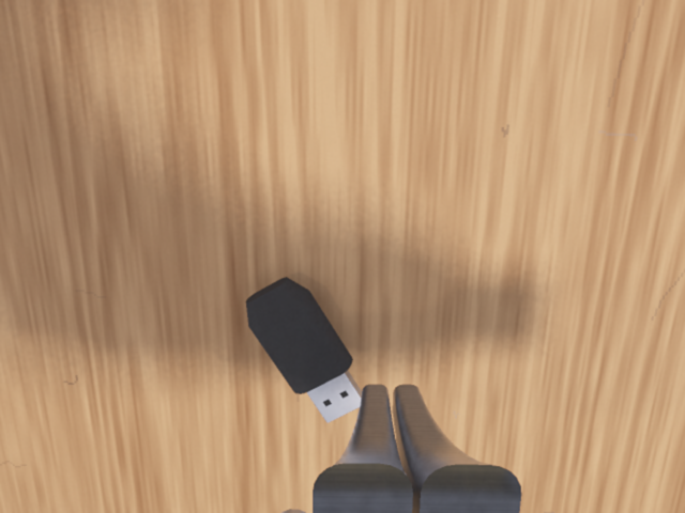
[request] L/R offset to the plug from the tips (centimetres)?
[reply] left by 2.1
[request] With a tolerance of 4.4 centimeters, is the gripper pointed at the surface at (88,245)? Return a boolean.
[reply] false
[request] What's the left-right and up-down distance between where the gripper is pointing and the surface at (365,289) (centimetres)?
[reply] left by 0.5, up by 1.9
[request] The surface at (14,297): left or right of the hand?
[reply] left
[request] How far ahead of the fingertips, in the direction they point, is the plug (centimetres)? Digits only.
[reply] 1.6
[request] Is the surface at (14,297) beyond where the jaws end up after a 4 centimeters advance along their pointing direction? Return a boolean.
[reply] false
